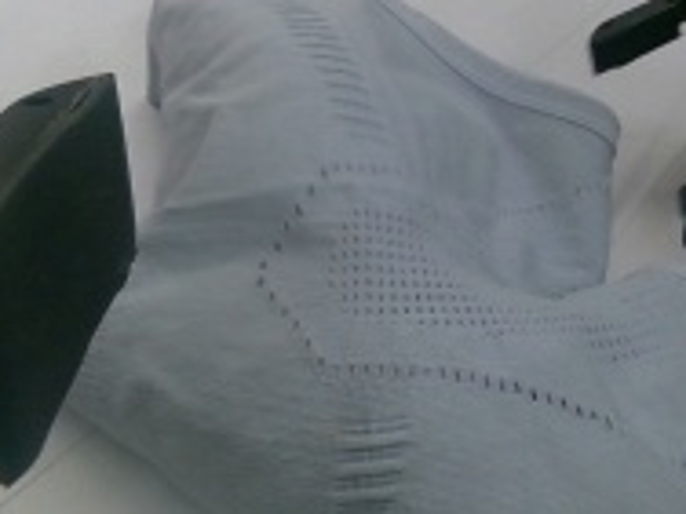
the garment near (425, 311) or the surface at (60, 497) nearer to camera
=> the garment near (425, 311)
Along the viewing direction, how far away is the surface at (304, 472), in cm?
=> approximately 20.0 centimetres
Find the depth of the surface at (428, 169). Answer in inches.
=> approximately 9.6 inches
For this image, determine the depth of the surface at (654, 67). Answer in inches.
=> approximately 18.4 inches
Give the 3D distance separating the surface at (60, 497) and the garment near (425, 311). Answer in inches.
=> approximately 4.9 inches
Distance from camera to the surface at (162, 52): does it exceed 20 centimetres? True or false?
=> true
